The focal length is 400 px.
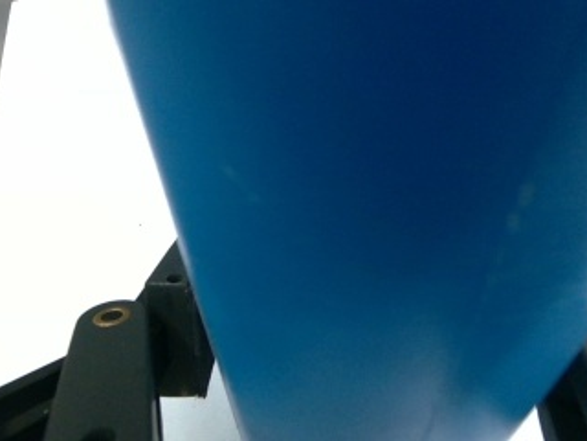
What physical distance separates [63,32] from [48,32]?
1.5 centimetres

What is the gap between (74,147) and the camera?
24.8 cm

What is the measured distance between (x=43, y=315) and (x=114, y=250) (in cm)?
3.9

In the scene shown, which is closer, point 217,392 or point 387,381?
point 387,381

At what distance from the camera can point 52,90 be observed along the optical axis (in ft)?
1.002

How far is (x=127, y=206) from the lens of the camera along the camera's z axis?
0.209m

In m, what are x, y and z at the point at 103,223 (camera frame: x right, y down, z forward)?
(-0.095, 0.001, 0.199)

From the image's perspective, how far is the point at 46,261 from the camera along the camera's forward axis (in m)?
0.181

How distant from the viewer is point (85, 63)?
34.4cm

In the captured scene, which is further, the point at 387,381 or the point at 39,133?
the point at 39,133

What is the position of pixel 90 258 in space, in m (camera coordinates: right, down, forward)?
(-0.094, 0.017, 0.183)

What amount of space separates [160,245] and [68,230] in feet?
0.161

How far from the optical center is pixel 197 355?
0.275 ft

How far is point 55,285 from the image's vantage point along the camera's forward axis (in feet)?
0.562

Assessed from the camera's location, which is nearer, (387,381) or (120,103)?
(387,381)

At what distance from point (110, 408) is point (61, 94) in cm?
31.6

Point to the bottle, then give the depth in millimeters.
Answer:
(380, 201), 40 millimeters

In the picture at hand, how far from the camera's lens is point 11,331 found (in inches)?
6.11
